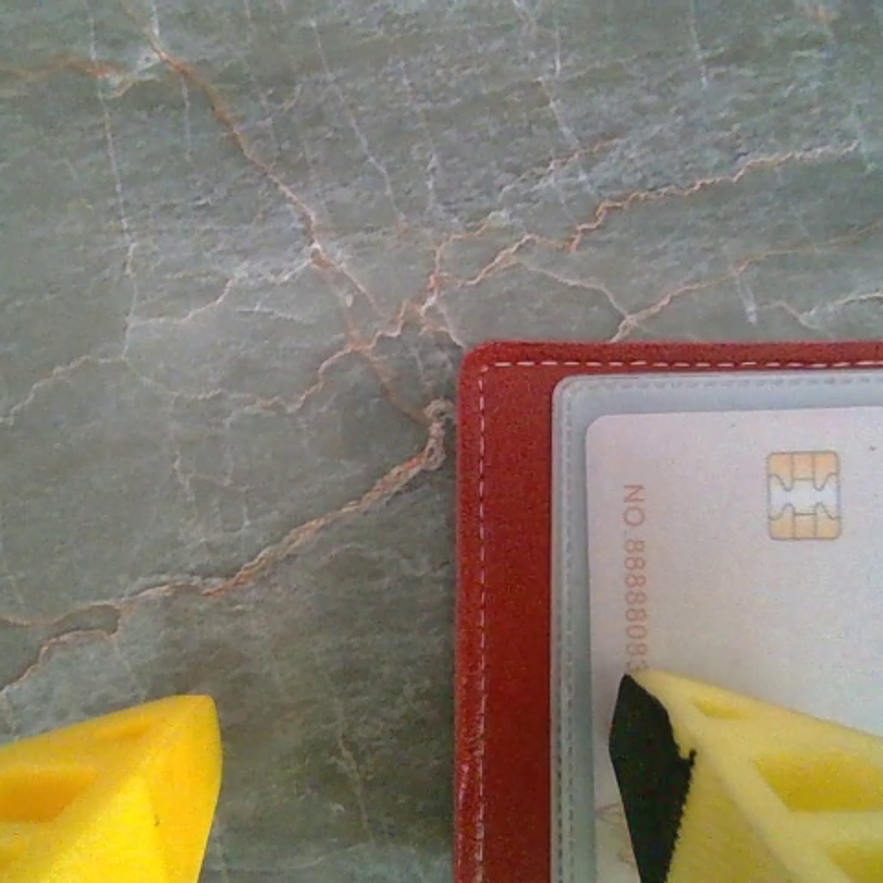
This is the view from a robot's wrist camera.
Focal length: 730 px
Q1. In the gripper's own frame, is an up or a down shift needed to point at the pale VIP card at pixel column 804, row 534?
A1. Up.

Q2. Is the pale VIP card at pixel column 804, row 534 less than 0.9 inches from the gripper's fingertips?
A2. No.

